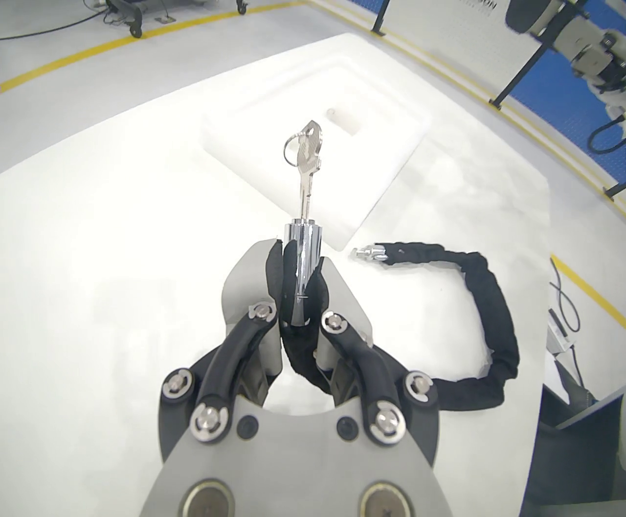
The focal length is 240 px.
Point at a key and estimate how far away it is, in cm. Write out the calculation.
Location: (309, 139)
Opposite edges: (306, 220), (310, 121)
Size in pixels = sqrt((310 - 306)^2 + (220 - 121)^2) = 99 px
Real size ≈ 4.6 cm
Depth = focal length * real size / size in pixels = 240 * 4.6 / 99 = 11.2 cm
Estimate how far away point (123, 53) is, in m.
1.27
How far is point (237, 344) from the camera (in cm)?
7.3
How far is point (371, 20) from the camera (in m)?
2.32
